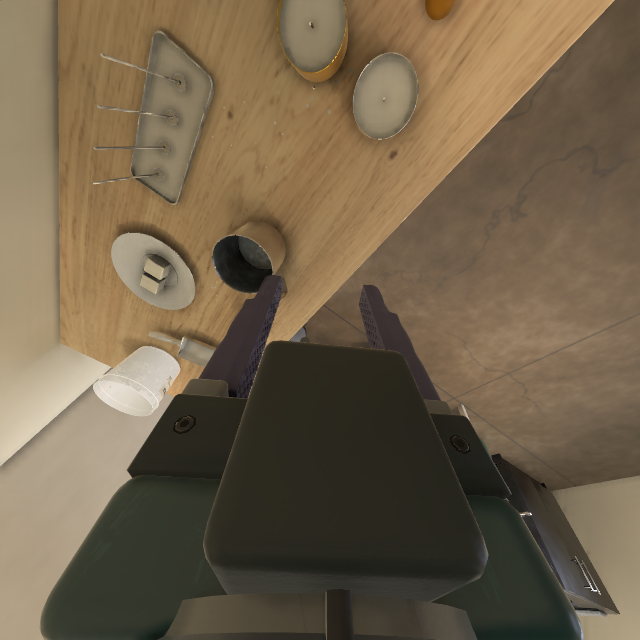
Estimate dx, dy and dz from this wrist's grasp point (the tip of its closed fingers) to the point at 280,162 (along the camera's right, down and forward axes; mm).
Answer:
(-53, -188, 142)

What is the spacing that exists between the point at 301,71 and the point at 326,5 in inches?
1.89

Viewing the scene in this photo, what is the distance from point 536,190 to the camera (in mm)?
949

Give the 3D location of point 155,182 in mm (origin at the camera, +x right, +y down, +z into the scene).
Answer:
(-242, -202, 343)

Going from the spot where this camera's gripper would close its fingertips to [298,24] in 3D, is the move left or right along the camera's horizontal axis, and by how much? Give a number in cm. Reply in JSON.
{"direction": "left", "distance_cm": 2.1}

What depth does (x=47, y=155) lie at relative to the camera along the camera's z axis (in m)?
0.33

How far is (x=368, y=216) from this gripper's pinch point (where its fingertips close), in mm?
221

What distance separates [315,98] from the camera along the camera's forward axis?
0.27m

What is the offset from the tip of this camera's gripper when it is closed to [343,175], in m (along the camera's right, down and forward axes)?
(0.030, -0.170, 0.141)

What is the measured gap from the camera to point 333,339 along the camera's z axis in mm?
1567

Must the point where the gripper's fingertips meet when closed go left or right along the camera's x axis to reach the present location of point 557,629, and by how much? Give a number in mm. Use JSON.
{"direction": "right", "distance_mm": 34}

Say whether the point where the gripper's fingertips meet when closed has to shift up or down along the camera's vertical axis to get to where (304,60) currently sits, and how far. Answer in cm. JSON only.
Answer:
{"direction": "up", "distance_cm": 23.3}

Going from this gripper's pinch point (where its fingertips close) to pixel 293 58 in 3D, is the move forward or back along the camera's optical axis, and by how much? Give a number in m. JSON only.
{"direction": "forward", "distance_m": 0.061}

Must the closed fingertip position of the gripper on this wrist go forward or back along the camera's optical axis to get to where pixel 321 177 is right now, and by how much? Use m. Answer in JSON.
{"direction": "forward", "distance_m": 0.146}

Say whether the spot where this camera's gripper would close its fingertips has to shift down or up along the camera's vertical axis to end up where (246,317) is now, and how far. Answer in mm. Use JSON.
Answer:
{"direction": "down", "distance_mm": 20}

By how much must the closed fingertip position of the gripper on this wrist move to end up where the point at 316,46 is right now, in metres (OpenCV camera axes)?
(-0.004, -0.240, 0.055)

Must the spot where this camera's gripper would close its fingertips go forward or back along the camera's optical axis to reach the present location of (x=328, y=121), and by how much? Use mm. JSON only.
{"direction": "forward", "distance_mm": 111}

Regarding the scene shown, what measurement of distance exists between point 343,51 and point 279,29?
0.06 metres

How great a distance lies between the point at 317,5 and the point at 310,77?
0.04m

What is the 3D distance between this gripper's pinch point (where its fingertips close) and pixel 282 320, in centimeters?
31.2
